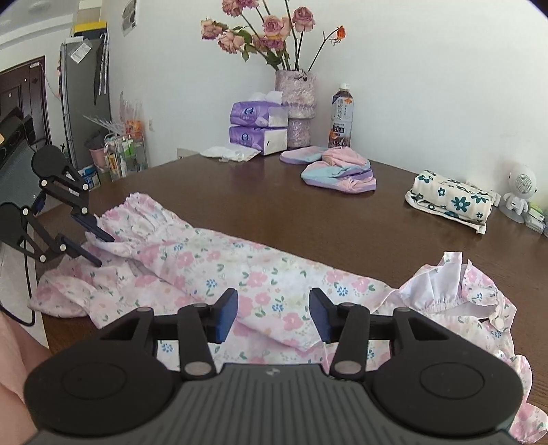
1. How do the tea bottle seen at <341, 116> and point <126, 127> compare, which is closer to the camera? Reply in plain English.
I'd say the tea bottle seen at <341, 116>.
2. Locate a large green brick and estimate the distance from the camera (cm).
There isn't a large green brick in this view.
3. Find a bundled pastel garment and give the pixel.
<337, 171>
4. I'd like to know which is nearer the camera: point <127, 225> or point <338, 142>. Reply in plain English.
That would be point <127, 225>.
